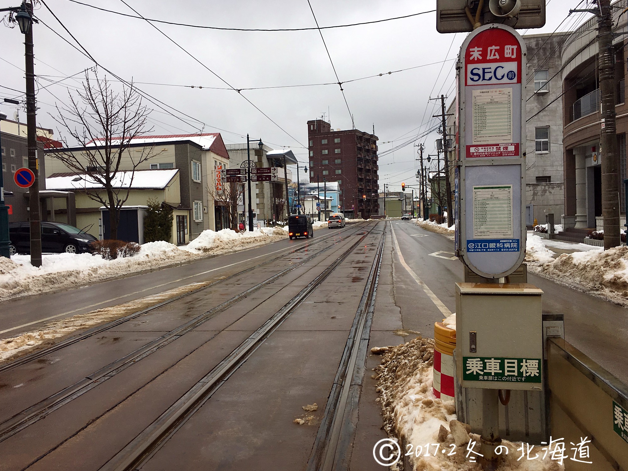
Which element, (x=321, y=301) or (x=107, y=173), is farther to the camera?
(x=107, y=173)

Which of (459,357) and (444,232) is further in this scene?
(444,232)

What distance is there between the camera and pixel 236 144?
245 ft

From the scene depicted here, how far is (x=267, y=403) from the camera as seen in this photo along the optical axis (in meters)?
5.04

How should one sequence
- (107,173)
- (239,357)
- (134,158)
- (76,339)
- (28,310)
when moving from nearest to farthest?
(239,357) < (76,339) < (28,310) < (107,173) < (134,158)

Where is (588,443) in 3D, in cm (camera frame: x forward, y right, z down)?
(288, 167, 126)

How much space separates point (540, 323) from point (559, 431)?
32.7 inches

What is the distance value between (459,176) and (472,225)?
37 cm

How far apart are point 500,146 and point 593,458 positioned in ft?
6.82

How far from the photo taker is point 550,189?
4226 centimetres

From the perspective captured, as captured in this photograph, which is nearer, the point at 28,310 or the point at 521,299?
the point at 521,299

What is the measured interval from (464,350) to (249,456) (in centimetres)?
205

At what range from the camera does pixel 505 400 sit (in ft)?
11.1

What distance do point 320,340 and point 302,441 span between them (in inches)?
124

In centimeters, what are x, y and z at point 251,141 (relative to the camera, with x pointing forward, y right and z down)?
(4206, -557, -839)

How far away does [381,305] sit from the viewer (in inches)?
392

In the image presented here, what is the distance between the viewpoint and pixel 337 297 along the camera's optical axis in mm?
11083

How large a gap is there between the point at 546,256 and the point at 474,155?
15.4m

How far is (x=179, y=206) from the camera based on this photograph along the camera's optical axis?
113 feet

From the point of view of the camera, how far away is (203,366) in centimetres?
623

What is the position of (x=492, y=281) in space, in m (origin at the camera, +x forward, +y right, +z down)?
(3.54, 1.33, 0.34)

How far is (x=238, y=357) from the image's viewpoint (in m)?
6.52

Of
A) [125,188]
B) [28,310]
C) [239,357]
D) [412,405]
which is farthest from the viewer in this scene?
[125,188]
